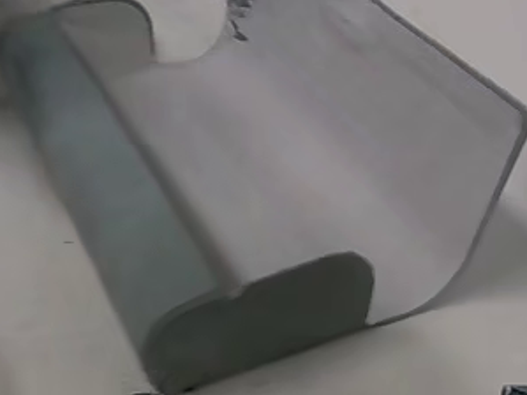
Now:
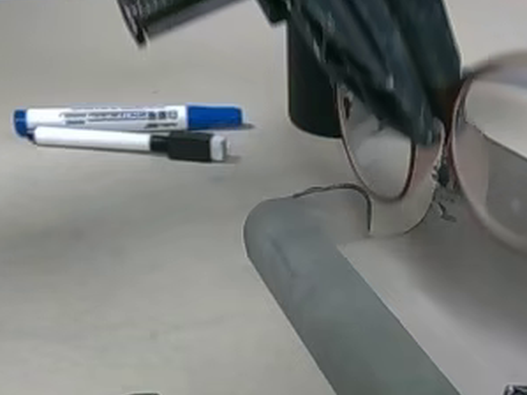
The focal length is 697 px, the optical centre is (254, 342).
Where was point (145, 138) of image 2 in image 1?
out of view
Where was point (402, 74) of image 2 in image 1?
out of view
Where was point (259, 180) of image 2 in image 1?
[42, 4]
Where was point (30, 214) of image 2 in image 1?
out of view
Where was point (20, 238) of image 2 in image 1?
out of view
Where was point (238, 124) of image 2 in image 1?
out of view
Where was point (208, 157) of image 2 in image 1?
out of view
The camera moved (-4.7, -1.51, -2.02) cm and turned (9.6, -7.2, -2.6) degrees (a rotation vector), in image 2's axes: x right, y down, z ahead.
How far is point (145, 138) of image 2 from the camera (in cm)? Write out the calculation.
Same point in image 1: out of view, so can't triangulate
Depth by eye ≈ 34.8 cm
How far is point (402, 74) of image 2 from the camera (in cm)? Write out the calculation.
Same point in image 1: out of view, so can't triangulate
Depth by eye ≈ 17.4 cm
